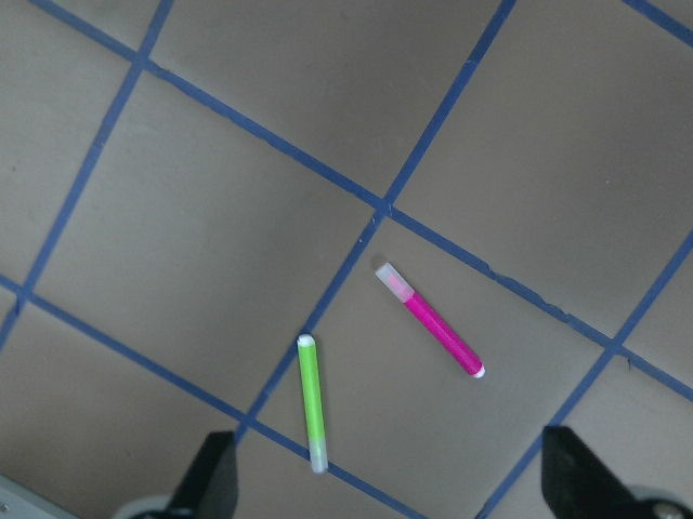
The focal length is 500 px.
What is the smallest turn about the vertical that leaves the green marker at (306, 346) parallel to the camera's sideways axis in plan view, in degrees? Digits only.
85

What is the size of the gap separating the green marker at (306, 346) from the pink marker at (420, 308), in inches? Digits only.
3

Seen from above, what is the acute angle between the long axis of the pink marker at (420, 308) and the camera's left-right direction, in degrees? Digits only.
47

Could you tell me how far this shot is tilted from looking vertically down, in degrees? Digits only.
11

